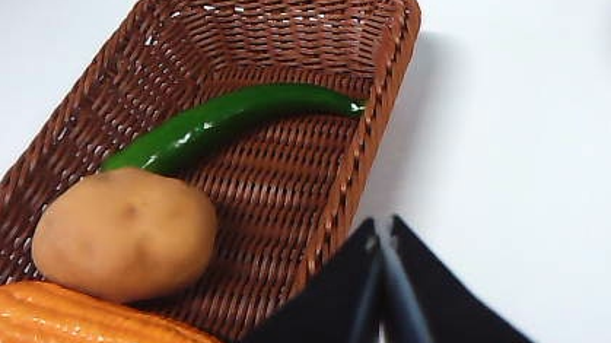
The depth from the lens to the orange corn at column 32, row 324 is 30 centimetres.
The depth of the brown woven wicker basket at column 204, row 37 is 47 centimetres.
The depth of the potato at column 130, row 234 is 31 centimetres.
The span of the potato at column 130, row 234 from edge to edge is 8 centimetres.
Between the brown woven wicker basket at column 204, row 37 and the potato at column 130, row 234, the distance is 19 centimetres.
